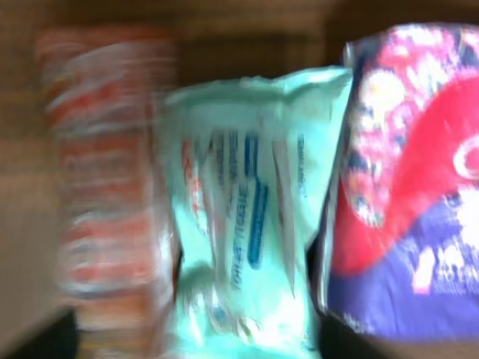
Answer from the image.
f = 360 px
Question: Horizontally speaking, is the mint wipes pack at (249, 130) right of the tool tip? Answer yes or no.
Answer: Yes

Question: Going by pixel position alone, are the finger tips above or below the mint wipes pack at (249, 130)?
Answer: The finger tips appear below the mint wipes pack at (249, 130) in the 2D image.

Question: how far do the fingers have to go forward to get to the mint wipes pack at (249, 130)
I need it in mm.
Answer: 58 mm from the fingertips.

